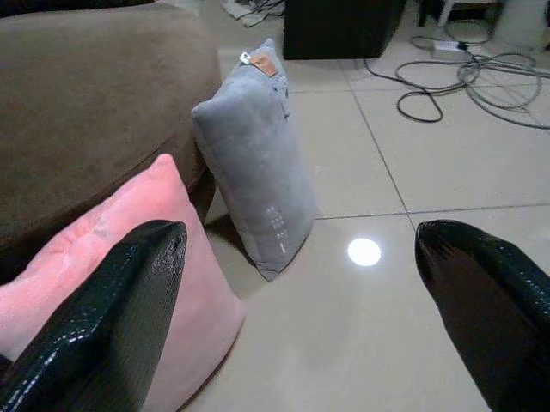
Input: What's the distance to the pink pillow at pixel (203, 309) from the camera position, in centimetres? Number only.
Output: 47.0
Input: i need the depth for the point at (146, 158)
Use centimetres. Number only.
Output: 46.7
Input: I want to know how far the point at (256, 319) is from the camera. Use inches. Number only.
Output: 26.0
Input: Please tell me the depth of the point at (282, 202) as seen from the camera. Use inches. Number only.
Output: 25.4
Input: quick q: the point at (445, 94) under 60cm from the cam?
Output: nope
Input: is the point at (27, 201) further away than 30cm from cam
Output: yep
